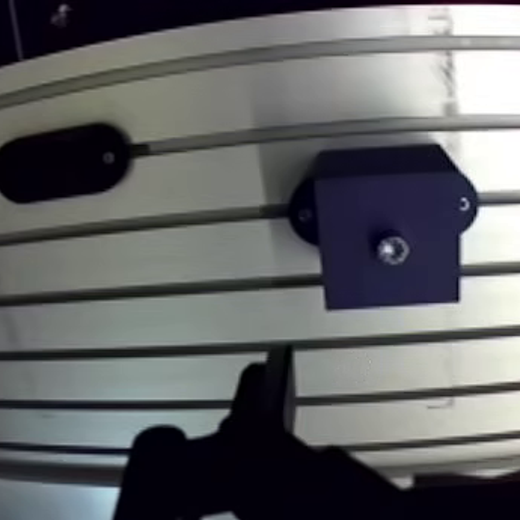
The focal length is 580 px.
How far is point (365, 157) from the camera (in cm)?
32.3
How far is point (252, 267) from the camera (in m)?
0.385
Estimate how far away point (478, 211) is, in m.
0.364
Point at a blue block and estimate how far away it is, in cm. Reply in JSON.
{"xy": [370, 189], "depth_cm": 28.8}
